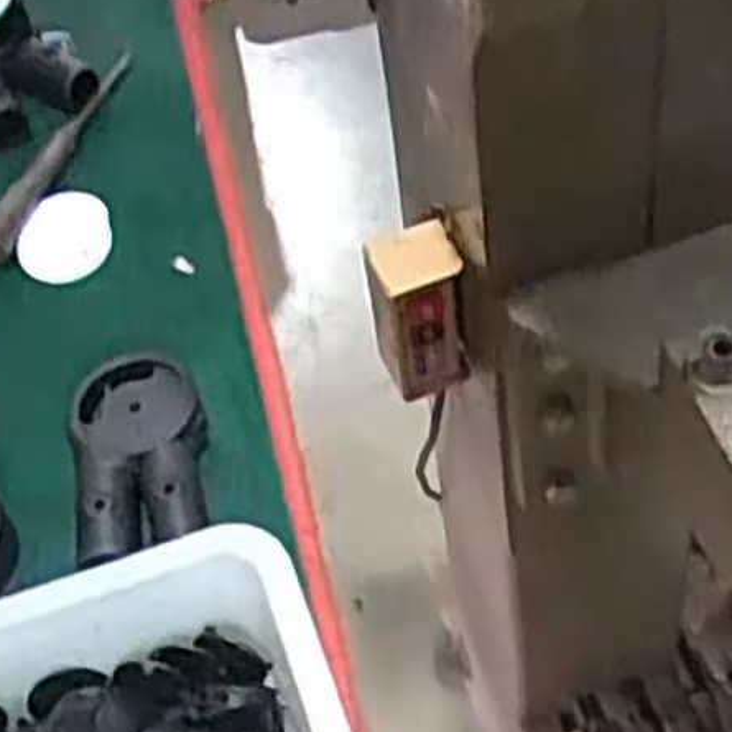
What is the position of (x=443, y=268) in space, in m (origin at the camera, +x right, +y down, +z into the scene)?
(0.043, -0.054, 0.703)

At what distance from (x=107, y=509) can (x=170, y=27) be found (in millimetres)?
332

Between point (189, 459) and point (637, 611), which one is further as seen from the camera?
point (637, 611)

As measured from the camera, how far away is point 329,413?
150.8 centimetres

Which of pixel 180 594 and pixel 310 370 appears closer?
pixel 180 594

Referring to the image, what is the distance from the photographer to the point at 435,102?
65.3 cm

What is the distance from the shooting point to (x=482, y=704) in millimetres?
1225

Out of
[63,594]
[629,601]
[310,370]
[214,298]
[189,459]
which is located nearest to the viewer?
[63,594]

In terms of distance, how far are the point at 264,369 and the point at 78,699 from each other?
6.76 inches

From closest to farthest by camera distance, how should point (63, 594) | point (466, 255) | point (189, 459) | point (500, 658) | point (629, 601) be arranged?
point (63, 594) < point (189, 459) < point (466, 255) < point (629, 601) < point (500, 658)

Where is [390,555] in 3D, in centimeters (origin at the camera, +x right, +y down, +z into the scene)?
(2.8, 20.8, 142.0)

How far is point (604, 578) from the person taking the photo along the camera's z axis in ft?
3.302

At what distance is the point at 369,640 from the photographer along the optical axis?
1.300 meters

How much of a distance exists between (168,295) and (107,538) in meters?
0.152

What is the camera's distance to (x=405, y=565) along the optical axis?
1429 millimetres

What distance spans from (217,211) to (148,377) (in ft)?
0.374

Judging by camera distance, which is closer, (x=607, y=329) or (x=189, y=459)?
(x=189, y=459)

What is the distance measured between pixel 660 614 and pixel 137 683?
2.210ft

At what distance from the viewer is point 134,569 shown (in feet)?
1.536

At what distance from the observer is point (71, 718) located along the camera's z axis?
484mm

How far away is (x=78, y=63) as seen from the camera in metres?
0.708

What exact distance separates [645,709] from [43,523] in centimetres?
75.6

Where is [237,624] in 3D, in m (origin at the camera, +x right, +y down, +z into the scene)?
(-0.048, 0.097, 0.492)
